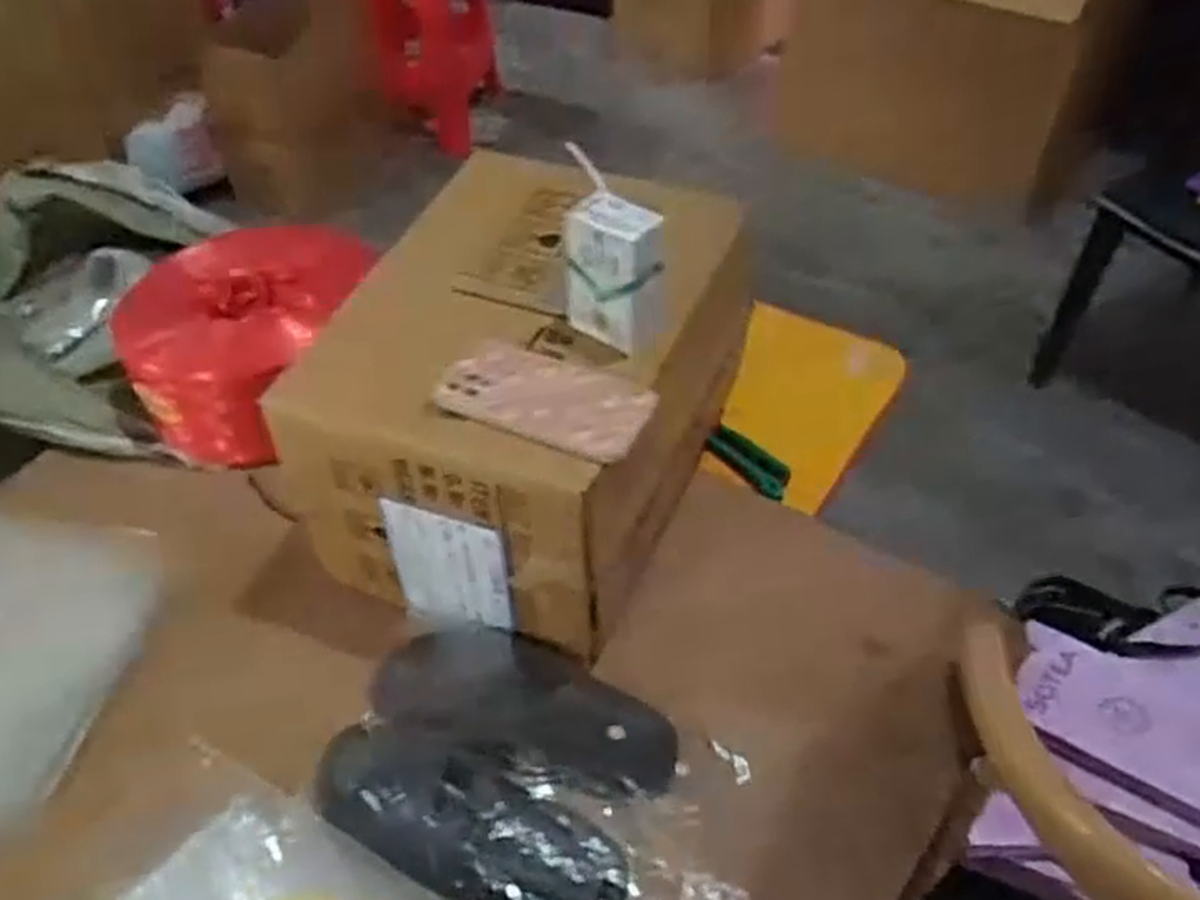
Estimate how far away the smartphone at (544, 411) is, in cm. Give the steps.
Edges: (451, 364), (643, 430)
True span across the line of sight ≈ 15.6 cm
Apparent span = √((643 - 451)² + (430 - 364)²) = 203 px
Focal length ≈ 1060 px
Distance from the camera = focal length × true span / apparent span = 1060 × 15.6 / 203 = 81.5 cm
